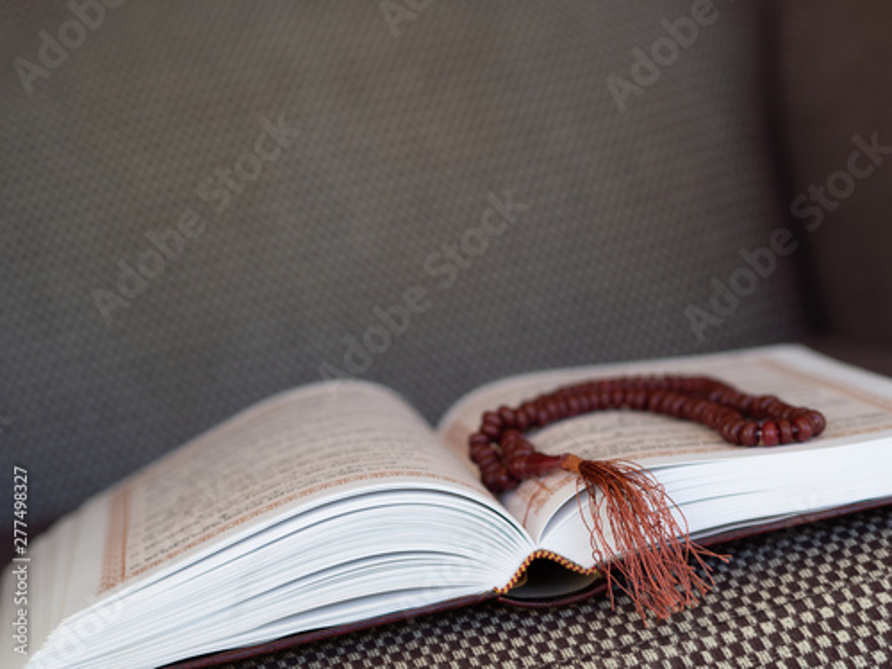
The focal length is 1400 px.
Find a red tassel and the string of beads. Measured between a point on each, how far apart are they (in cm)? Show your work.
Red tassel: pixel (641, 537), depth ≈ 44.1 cm
String of beads: pixel (634, 395), depth ≈ 55.4 cm
Offset across the image ≈ 4.2 cm
Depth offset = 55.4 - 44.1 = 11.3 cm
Total distance = sqrt(offset across the image^2 + depth offset^2) = sqrt(4.2^2 + 11.3^2) = 12.1 cm
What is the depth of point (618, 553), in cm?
44.5
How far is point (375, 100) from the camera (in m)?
0.649
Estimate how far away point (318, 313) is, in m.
0.649
